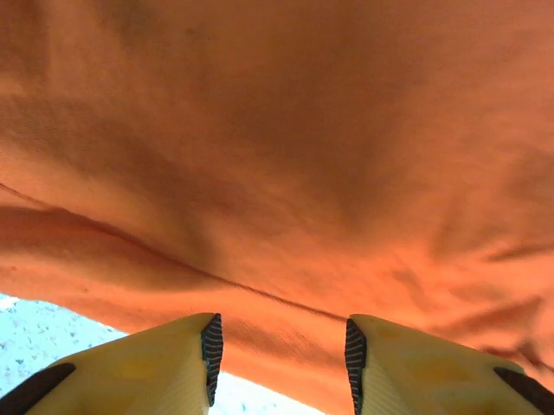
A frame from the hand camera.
Query: whats closer to the camera pixel (x=447, y=239) or pixel (x=97, y=99)
Reply in plain English.
Result: Pixel (x=97, y=99), I think.
Query: How far is pixel (x=87, y=275) away from pixel (x=447, y=239) (centimeters)? Reply in plain English.
Result: I'd say 12.1 cm.
Query: what depth is pixel (x=368, y=61) at
[centimeters] Reply in plain English.
Result: I'd say 9.0 cm.
Query: Distance of pixel (x=452, y=85) from the lens (centimeters)? Reply in plain English.
Result: I'd estimate 9.4 cm.
